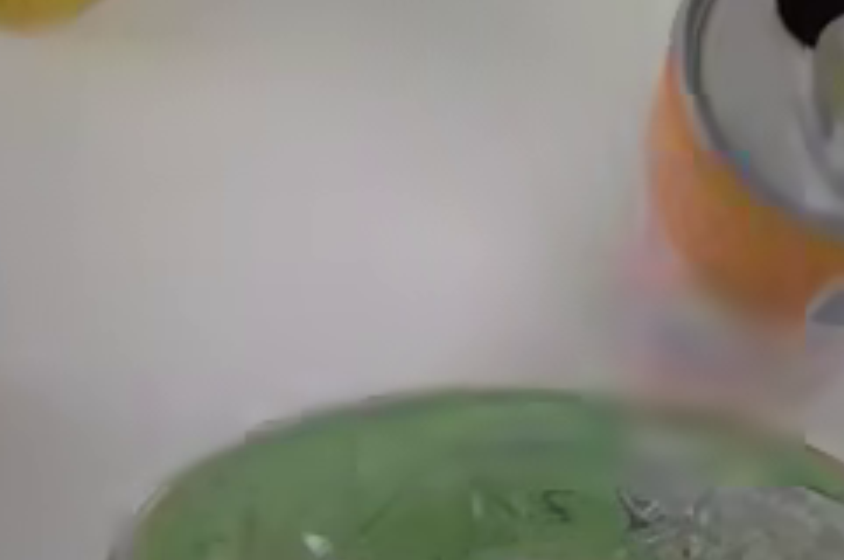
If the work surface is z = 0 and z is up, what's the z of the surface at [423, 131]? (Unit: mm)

roughly 0 mm

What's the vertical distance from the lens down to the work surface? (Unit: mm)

roughly 291 mm

